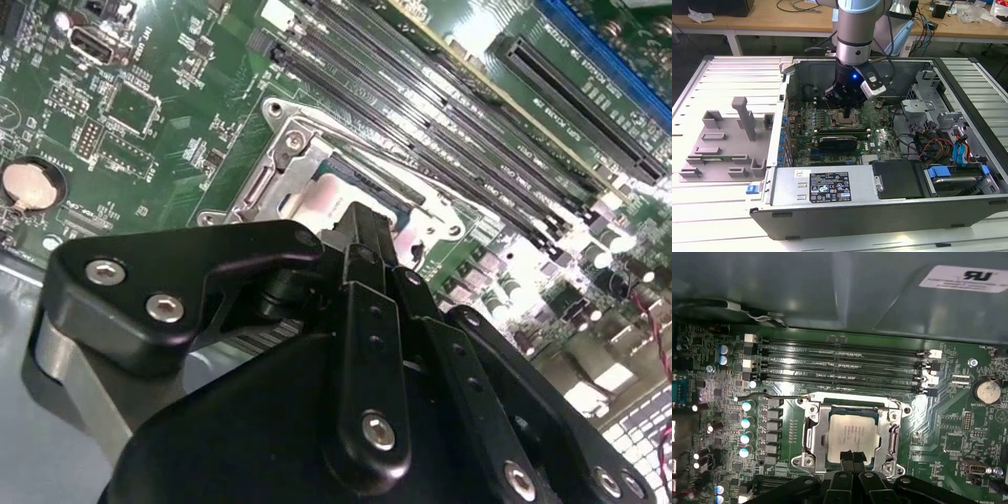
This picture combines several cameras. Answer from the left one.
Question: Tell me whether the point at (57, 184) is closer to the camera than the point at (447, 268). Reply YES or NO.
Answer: YES.

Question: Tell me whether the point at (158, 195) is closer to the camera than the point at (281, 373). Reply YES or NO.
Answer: NO.

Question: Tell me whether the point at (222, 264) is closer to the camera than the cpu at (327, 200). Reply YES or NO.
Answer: YES.

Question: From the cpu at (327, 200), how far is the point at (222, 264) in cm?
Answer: ~9.0 centimetres.

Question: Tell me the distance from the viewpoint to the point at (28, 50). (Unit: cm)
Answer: ~14.8 centimetres.

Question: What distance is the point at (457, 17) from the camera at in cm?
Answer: ~15.0 centimetres.

